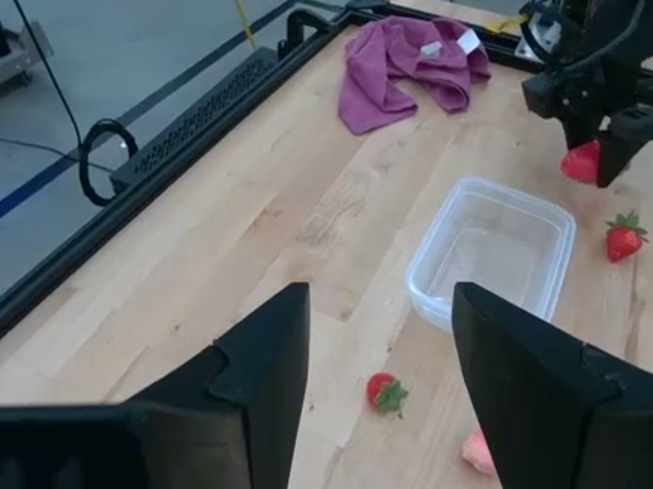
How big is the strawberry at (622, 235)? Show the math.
Physical span ~ 3.8 cm
Edges: (615, 220), (631, 254)
Span in pixels = sqrt((631 - 615)**2 + (254 - 220)**2) = 38 px
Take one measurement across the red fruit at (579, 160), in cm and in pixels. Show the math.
Physical span ~ 3.6 cm
Edges: (563, 158), (598, 163)
Span in pixels = sqrt((598 - 563)**2 + (163 - 158)**2) = 35 px
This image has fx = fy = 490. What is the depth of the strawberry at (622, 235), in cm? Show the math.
Distance from the camera = focal length * physical span / span in pixels = 490 * 3.8 / 38 = 49.0 cm
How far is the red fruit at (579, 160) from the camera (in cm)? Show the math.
Distance from the camera = focal length * physical span / span in pixels = 490 * 3.6 / 35 = 50.4 cm
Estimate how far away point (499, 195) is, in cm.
49.2
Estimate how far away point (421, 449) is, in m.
0.36
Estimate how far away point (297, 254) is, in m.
0.49
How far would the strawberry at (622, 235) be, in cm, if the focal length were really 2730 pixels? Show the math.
Distance from the camera = focal length * physical span / span in pixels = 2730 * 3.8 / 38 = 273.0 cm
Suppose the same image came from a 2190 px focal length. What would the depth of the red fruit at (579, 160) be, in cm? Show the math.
Distance from the camera = focal length * physical span / span in pixels = 2190 * 3.6 / 35 = 225.3 cm
